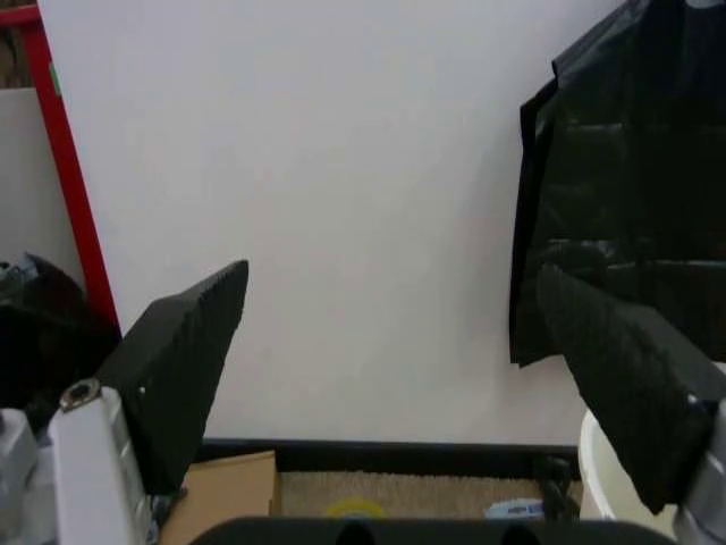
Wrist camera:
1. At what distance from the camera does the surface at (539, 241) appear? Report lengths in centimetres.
44.7 centimetres
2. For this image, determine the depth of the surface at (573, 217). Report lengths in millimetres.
435 millimetres
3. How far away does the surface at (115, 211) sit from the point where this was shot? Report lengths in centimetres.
48.3 centimetres
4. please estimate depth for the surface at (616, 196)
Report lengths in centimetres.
42.7 centimetres
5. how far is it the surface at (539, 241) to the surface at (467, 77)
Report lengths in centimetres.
17.0 centimetres
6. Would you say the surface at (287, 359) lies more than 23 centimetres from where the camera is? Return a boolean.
true
